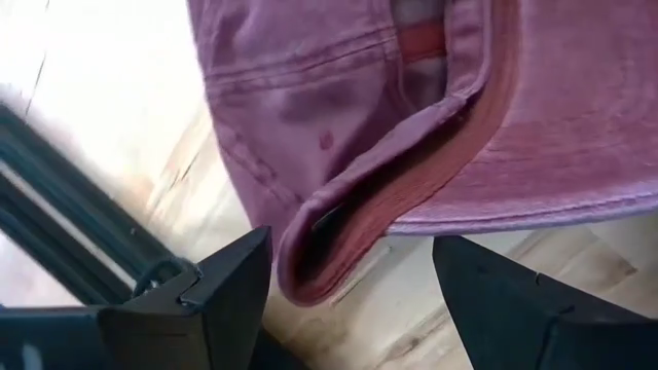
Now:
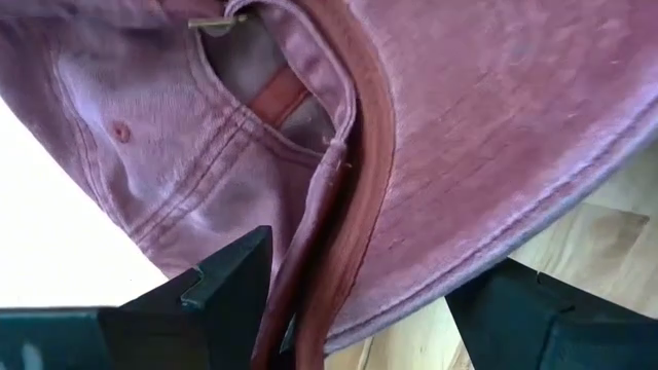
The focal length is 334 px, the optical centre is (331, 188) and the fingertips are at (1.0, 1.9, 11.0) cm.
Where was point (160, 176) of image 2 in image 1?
[285, 40]
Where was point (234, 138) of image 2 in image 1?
[373, 48]
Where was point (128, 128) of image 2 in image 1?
out of view
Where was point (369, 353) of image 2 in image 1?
[351, 289]
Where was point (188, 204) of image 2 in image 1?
[283, 80]
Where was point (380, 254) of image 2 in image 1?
[462, 187]
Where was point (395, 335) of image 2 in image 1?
[384, 282]
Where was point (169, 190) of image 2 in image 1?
[278, 58]
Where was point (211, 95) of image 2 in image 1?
[375, 3]
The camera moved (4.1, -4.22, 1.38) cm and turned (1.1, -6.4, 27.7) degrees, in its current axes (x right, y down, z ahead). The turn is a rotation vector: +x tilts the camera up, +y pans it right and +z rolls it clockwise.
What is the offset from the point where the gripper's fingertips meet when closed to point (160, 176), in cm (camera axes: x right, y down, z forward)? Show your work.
In image 1: (285, 40)
Lens distortion: small
Corrected for the turn = (285, 40) rotated by (-1.1, 6.4, -27.7) degrees = (261, 79)
Shift in x = 261 - 160 = 101 px
Pixels from centre = 261 - 331 = -70 px
Depth = (focal length × move right - pixels from centre × move ahead) / shift = (334 × 4.1 - (-70) × 1.38) / 101 = (1369.4 - (-96.6)) / 101 = 1466 / 101 = 14.5 cm
Right of the camera = (x - centre x) × depth / focal length = (160 - 331) × 14.5 / 334 = -7.4 cm
Down from the camera = (y - centre y) × depth / focal length = (176 - 188) × 14.5 / 334 = -0.5 cm
Offset = (right, down, depth) - fingertips = (-7.4, -0.5, 14.5) - (1.0, 1.9, 11.0) = (-8.4, -2.4, 3.5) cm
Would closing now pinch that exact spot? no
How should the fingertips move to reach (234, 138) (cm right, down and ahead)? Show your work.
In image 1: (373, 48)
Lens distortion: small
Corrected for the turn = (373, 48) rotated by (-1.1, 6.4, -27.7) degrees = (340, 42)
Shift in x = 340 - 234 = 106 px
Pixels from centre = 340 - 331 = 9 px
Depth = (focal length × move right - pixels from centre × move ahead) / shift = (334 × 4.1 - 9 × 1.38) / 106 = (1369.4 - 12.42) / 106 = 1356.98 / 106 = 12.8 cm
Right of the camera = (x - centre x) × depth / focal length = (234 - 331) × 12.8 / 334 = -3.7 cm
Down from the camera = (y - centre y) × depth / focal length = (138 - 188) × 12.8 / 334 = -1.9 cm
Offset = (right, down, depth) - fingertips = (-3.7, -1.9, 12.8) - (1.0, 1.9, 11.0) = (-4.7, -3.8, 1.8) cm
Would closing now pinch that exact spot? no
